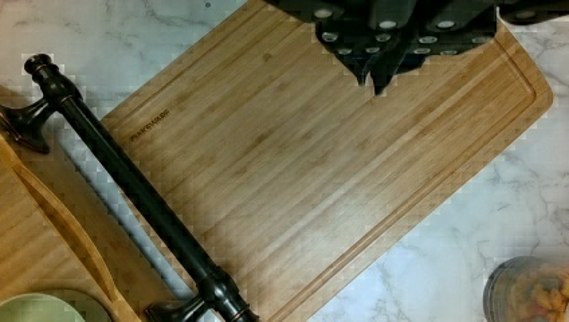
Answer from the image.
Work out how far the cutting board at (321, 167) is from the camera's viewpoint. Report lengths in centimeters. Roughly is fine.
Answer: Approximately 44cm.
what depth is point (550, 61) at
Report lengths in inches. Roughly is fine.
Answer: It's 18in away.
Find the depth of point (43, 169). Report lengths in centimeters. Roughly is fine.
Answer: Around 36cm.
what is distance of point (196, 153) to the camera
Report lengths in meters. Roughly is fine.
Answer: I'd estimate 0.44m.
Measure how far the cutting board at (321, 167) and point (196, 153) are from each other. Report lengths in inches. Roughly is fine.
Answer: ~5in
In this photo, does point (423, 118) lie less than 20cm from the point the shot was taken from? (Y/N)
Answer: N.
